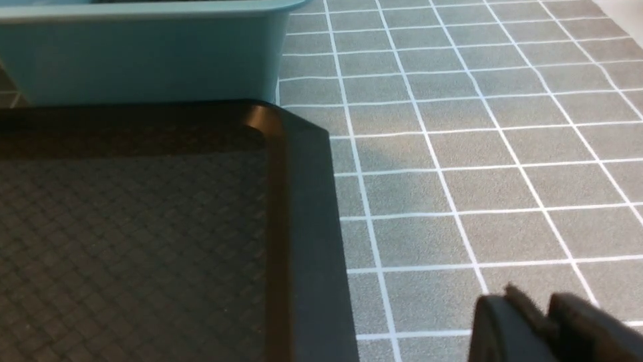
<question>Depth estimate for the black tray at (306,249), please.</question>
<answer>~10.3 in</answer>
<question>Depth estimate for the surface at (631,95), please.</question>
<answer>~16.4 in</answer>
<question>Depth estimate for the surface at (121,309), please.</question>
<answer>~10.8 in</answer>
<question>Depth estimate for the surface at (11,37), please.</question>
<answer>~13.9 in</answer>
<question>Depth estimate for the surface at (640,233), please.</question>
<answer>~12.4 in</answer>
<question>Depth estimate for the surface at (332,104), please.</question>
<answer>~16.2 in</answer>
